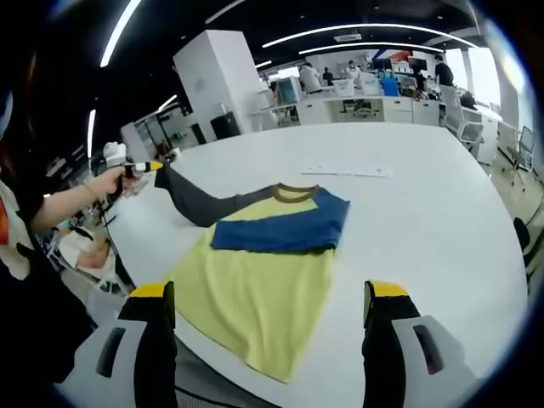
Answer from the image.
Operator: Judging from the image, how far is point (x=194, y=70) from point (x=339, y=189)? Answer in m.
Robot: 3.365 m
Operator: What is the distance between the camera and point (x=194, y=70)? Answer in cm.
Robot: 234.7 cm
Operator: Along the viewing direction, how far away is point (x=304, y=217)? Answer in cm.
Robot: 41.2 cm
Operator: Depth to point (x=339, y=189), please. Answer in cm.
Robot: 45.7 cm
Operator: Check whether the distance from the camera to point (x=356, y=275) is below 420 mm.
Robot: yep
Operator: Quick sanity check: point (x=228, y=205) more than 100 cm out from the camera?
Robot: nope
